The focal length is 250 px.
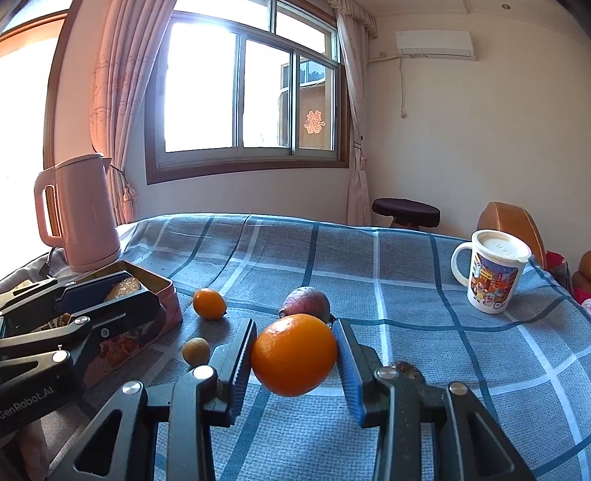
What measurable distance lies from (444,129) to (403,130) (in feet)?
1.399

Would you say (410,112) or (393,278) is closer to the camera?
(393,278)

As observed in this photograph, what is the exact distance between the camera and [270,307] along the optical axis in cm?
29.8

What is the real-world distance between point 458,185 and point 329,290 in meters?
2.258

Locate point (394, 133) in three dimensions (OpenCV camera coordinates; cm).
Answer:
(100.7, -111.5, 223.5)

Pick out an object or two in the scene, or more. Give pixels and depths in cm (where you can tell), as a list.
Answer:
- tan fruit (195, 350): 19.5 cm
- small orange (208, 303): 26.2 cm
- white cartoon mug (490, 271): 25.1 cm
- tin (171, 310): 24.5 cm
- blue plaid cloth (410, 346): 22.6 cm
- pink kettle (77, 217)

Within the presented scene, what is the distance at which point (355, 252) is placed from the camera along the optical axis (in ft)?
1.298

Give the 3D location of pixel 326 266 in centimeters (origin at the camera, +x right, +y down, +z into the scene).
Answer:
(4.8, 4.0, 38.8)

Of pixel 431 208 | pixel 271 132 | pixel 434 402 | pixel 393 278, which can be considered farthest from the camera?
pixel 431 208

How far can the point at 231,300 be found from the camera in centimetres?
30.8

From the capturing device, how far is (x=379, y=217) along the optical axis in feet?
8.045

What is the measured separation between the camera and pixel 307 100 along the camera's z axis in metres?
1.955

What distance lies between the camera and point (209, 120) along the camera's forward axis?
53.10 inches

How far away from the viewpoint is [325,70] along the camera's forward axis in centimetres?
199.6

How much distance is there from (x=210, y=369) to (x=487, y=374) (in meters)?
0.263

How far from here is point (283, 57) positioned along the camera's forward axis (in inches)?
63.16

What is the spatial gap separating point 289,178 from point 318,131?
70.2cm

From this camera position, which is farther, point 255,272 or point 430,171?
point 430,171
